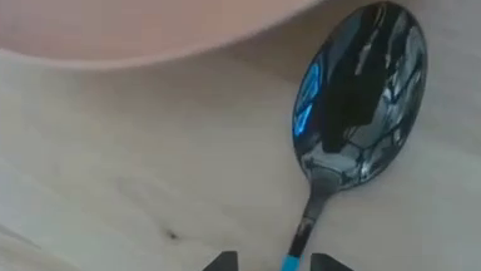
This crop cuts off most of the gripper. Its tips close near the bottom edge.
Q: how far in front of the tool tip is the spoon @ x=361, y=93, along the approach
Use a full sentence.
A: Only counting the approach direction, the spoon @ x=361, y=93 is forward of the fingertip plane by 2.3cm.
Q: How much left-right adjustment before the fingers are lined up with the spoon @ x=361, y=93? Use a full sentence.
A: In the left-right direction, the spoon @ x=361, y=93 is displaced from the claw by 2.4cm to the right.
